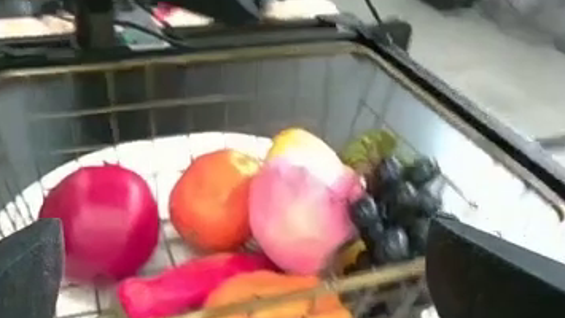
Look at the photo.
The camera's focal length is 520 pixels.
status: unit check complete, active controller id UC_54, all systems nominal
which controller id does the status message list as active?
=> UC_54
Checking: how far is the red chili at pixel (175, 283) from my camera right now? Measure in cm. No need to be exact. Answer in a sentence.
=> In camera coordinates, the red chili at pixel (175, 283) has a depth of 32 centimetres.
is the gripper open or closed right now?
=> the gripper is open, with its two fingers spread wide apart.
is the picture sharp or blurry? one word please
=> blurry
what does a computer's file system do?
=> it organizes how files are stored, named and found on a drive.
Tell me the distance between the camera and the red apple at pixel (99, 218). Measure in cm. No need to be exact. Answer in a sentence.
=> The red apple at pixel (99, 218) sits 31 centimetres from the camera.
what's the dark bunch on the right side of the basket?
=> black grapes
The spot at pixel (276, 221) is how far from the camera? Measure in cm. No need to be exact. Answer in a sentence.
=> In camera coordinates, the spot at pixel (276, 221) has a depth of 30 centimetres.
